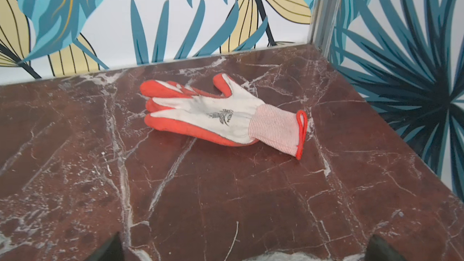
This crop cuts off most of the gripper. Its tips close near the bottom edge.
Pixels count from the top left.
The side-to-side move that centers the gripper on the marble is 9 inches to the left.
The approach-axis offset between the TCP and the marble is 6 inches.
